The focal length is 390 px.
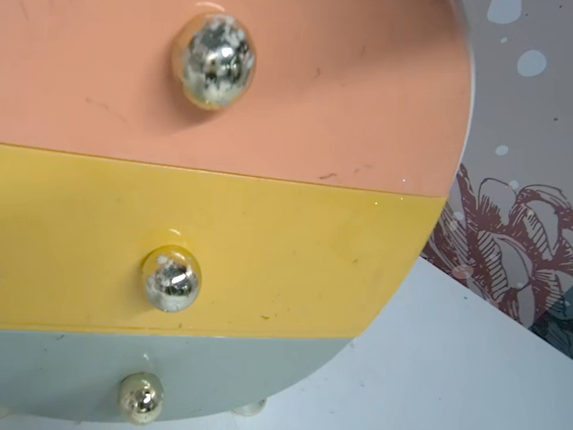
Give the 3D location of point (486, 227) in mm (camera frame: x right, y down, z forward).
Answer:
(224, 16, 539)

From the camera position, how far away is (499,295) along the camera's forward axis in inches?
21.63

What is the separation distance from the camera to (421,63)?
0.138 m

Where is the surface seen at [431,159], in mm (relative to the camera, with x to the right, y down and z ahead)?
(49, -18, 160)

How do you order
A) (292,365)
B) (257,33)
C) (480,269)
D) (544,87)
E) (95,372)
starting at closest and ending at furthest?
(257,33), (95,372), (292,365), (544,87), (480,269)

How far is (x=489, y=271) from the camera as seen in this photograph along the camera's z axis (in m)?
0.549

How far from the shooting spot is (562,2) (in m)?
0.454

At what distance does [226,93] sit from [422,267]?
1.411 ft

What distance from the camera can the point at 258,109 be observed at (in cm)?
11.9

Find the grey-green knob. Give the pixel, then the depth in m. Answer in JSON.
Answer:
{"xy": [142, 397], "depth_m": 0.156}

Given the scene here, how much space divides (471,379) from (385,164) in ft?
0.959

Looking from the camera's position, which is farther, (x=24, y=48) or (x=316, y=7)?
(x=316, y=7)

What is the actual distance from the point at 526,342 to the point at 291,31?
17.00 inches

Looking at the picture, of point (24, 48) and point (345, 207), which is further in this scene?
point (345, 207)

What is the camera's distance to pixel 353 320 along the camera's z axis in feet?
0.636

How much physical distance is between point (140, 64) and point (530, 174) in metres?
0.495

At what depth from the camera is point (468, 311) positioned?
0.451 meters

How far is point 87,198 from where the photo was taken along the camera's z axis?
112 millimetres
